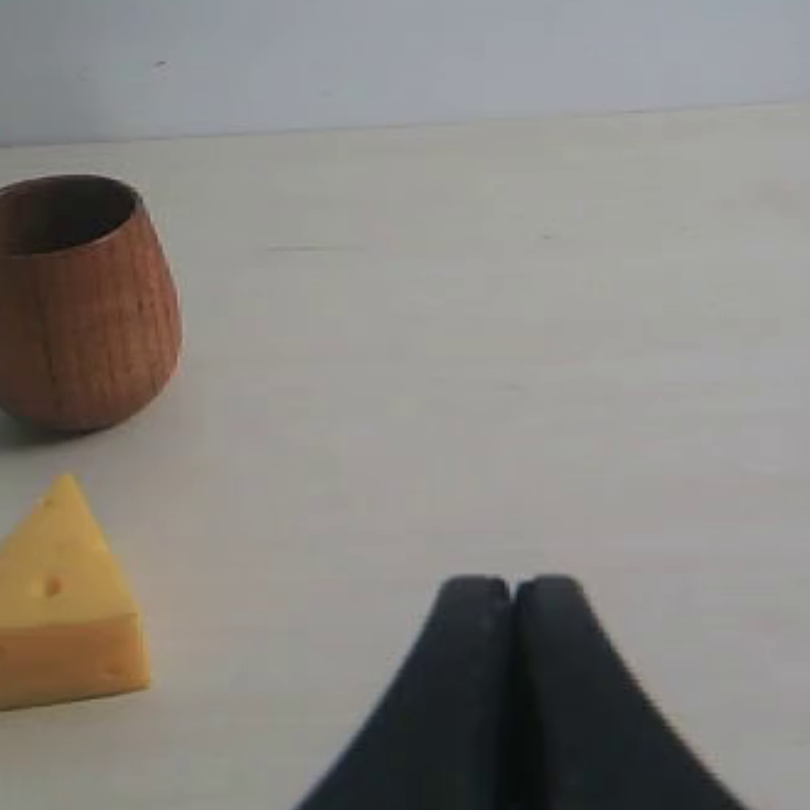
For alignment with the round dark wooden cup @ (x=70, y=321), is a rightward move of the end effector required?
No
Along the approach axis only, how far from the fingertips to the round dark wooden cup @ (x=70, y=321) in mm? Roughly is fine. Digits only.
272
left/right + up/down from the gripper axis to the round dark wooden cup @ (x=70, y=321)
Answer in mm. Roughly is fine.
138 to the left, then 62 down
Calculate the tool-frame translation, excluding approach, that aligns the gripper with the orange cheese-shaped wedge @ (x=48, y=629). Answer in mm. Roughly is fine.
115 to the left, then 106 down
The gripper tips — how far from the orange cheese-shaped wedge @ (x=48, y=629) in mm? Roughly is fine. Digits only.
227
